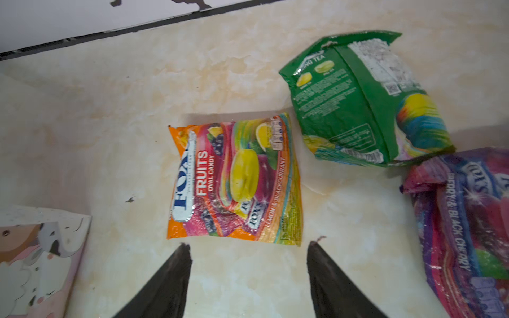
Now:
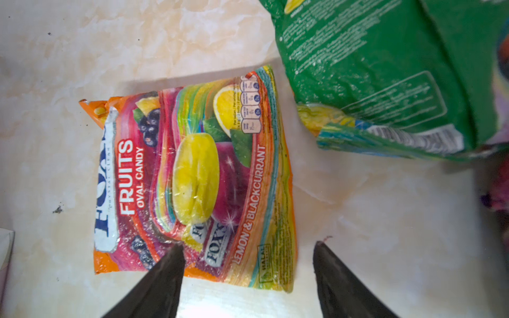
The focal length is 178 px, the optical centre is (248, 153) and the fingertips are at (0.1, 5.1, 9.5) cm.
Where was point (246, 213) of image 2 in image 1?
[273, 196]
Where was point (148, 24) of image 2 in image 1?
[204, 78]
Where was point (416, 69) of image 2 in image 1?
[362, 122]
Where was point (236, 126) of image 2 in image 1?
[268, 146]
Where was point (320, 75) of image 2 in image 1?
[316, 120]
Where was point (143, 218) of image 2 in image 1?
[211, 197]
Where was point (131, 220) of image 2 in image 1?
[203, 199]
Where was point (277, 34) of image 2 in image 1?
[292, 96]
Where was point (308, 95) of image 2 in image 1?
[309, 130]
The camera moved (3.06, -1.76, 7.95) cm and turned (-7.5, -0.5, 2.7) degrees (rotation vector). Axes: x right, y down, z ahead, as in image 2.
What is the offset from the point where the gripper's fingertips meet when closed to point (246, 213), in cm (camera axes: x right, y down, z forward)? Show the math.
In image 1: (273, 196)
Lens distortion: small
With the camera's turn undone = (273, 196) rotated by (7.5, 0.5, -2.7) degrees = (275, 171)
Shift in y = 171 - 213 = -42 px
Pixels from centre = 171 - 153 = 18 px
Depth = (focal length * move down - pixels from centre * move ahead) / shift = (178 * (-1.76) - 18 * 7.95) / (-42) = (-313.28 - 143.1) / (-42) = -456.38 / (-42) = 10.9 cm
Right of the camera: about -0.1 cm
Down from the camera: about 3.5 cm
From the fingertips = (right, down, depth) - fingertips = (-0.1, 3.5, 10.9) - (0.1, 5.1, 9.5) = (-0.2, -1.6, 1.4) cm
Between the fingers? no
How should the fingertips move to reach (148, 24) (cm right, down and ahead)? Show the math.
In image 1: (204, 78)
Lens distortion: small
With the camera's turn undone = (204, 78) rotated by (7.5, 0.5, -2.7) degrees = (198, 51)
Shift in x = 198 - 148 = 50 px
Pixels from centre = 198 - 248 = -50 px
Depth = (focal length * move right - pixels from centre * move ahead) / shift = (178 * 3.06 - (-50) * 7.95) / 50 = (544.68 - (-397.5)) / 50 = 942.18 / 50 = 18.8 cm
Right of the camera: about -10.5 cm
Down from the camera: about -12.6 cm
From the fingertips = (right, down, depth) - fingertips = (-10.5, -12.6, 18.8) - (0.1, 5.1, 9.5) = (-10.6, -17.7, 9.3) cm
Between the fingers? no
